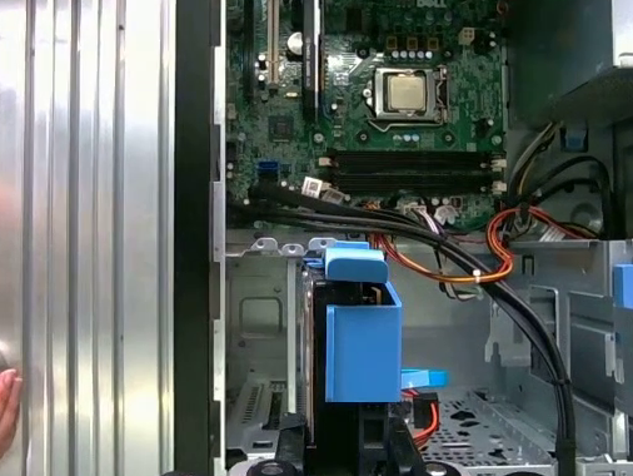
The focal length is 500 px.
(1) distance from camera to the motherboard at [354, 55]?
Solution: 431 mm
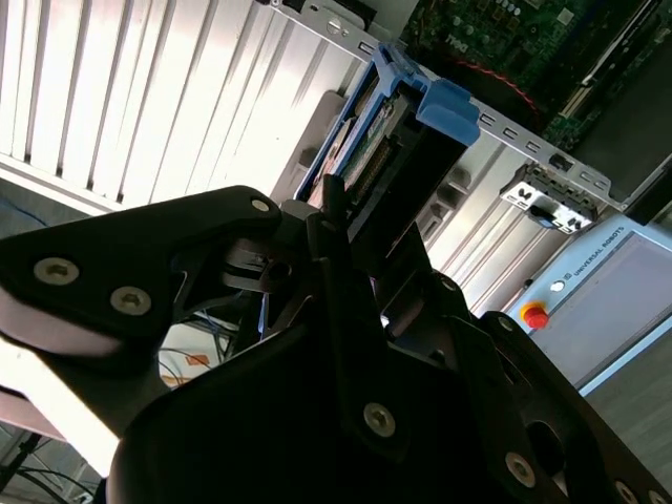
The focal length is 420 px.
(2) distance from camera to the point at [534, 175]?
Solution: 380 mm
